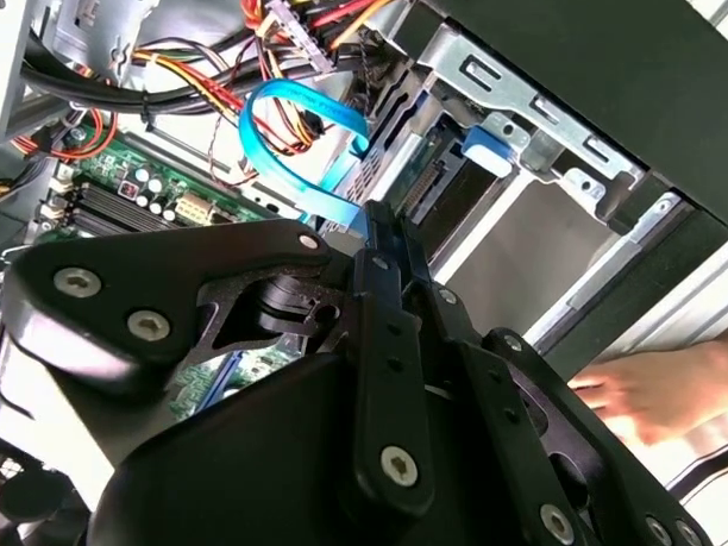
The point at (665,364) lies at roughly 40.7cm from the camera.
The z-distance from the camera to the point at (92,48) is 21.8cm.
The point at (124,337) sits 6.6cm from the camera.
